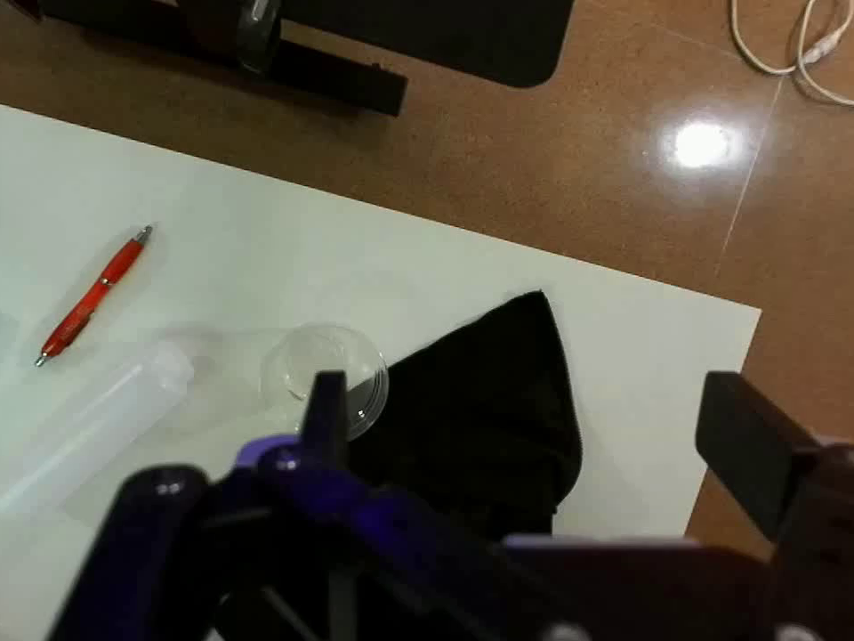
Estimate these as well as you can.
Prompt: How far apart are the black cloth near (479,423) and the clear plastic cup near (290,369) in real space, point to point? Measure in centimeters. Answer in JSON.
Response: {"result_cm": 17.4}

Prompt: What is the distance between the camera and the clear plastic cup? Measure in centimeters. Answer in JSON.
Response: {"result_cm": 55.3}

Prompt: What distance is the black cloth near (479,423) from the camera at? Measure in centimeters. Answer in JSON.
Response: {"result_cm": 58.0}

